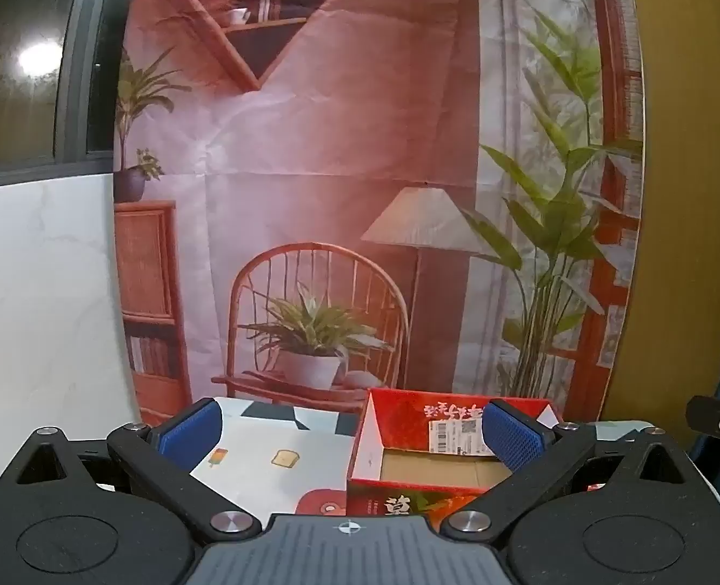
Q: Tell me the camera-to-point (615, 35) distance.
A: That's 23.1 inches.
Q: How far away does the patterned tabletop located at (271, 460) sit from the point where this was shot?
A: Depth: 24.0 inches.
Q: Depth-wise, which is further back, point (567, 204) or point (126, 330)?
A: Point (126, 330) is deeper.
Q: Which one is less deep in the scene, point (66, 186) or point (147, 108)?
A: Point (147, 108), it seems.
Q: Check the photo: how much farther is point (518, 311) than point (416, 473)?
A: I'd say 8.2 inches.
